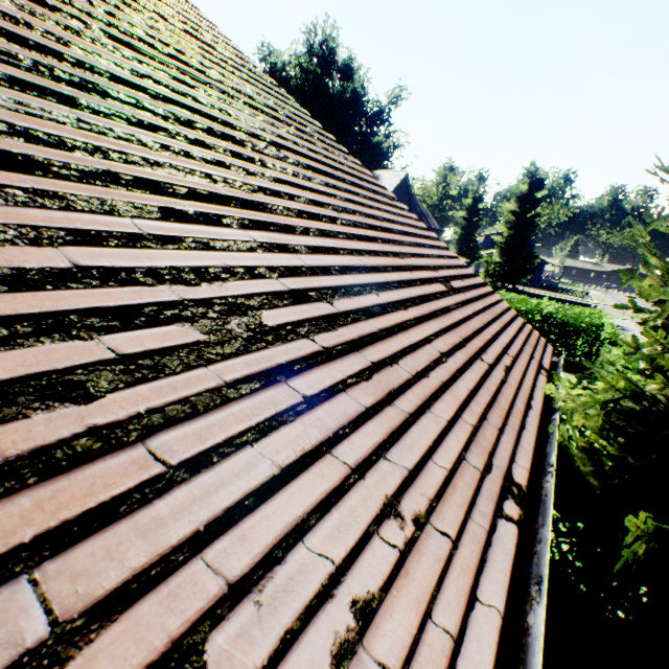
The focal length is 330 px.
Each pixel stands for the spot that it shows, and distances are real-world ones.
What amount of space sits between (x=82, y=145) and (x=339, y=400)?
68.5 inches

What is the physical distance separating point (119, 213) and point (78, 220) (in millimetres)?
185

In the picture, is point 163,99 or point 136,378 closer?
point 136,378

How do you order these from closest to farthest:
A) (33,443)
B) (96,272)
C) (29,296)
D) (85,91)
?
1. (33,443)
2. (29,296)
3. (96,272)
4. (85,91)

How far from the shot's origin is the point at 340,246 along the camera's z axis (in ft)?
9.32

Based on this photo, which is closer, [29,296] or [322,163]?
[29,296]

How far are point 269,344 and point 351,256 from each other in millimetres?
1504

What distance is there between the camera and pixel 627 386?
3840 mm

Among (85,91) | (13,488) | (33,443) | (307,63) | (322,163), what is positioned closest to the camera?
(13,488)

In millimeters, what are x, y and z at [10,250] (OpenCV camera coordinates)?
(-1073, -279, 1109)

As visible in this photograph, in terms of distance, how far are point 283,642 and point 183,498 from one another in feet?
1.68

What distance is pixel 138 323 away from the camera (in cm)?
126

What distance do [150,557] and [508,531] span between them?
2042mm

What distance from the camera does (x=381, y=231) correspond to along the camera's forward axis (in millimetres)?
3793

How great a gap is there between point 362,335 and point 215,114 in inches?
86.0

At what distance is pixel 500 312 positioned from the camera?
546 centimetres

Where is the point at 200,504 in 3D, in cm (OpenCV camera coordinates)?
(-42, 53, 105)

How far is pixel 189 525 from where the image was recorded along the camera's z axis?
1.00 meters

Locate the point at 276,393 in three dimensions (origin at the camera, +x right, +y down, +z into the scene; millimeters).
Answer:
(-259, 264, 1493)

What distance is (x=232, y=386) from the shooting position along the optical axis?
1.37m

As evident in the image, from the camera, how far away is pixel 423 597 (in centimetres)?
139

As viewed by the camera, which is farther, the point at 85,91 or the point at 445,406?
the point at 445,406

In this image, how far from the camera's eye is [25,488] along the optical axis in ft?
2.69
